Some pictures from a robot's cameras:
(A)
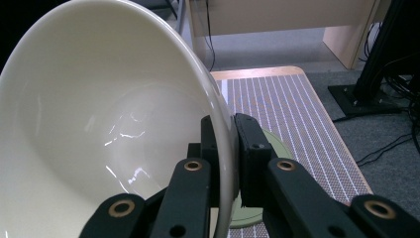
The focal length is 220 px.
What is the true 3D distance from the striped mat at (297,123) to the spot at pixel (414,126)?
about 125.9 cm
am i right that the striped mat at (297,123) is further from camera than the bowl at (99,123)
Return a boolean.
true
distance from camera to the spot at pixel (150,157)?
about 17.4 cm
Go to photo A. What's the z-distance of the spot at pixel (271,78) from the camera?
about 43.1 cm
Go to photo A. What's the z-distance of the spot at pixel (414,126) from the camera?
about 114.1 cm
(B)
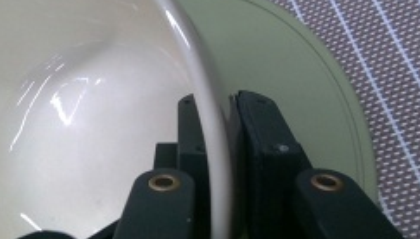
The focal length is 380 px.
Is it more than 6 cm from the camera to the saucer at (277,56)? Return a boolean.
true
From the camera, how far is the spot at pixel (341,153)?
about 12.4 cm
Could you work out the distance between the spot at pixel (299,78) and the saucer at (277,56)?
about 1.2 cm
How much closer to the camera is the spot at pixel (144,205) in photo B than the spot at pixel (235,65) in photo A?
183.3 cm
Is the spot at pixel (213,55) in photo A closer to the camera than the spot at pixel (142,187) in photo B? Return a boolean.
false
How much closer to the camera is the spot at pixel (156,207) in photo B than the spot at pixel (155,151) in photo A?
10.7 cm
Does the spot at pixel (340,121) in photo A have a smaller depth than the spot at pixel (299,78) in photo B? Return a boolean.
false
